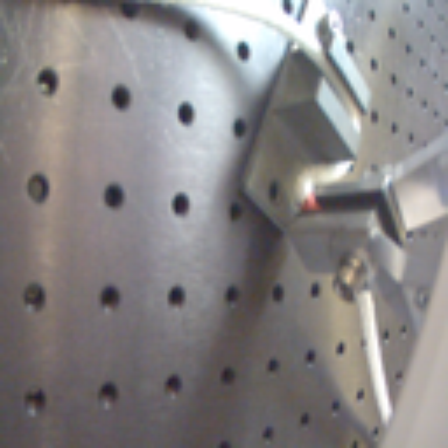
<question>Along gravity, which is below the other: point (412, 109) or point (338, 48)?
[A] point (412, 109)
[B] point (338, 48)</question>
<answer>A</answer>
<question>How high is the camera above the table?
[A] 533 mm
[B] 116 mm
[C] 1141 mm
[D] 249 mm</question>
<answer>B</answer>
